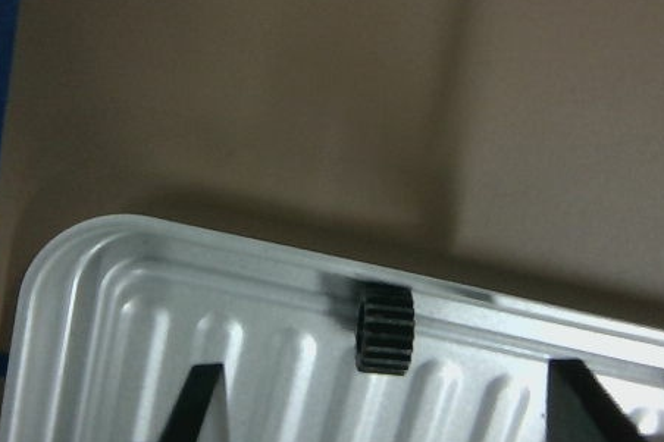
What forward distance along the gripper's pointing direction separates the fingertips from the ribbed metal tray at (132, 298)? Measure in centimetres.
2.3 centimeters.

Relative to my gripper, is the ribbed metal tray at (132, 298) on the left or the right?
Left.

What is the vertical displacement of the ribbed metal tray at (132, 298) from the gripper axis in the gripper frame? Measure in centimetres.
Up 1.4 centimeters.

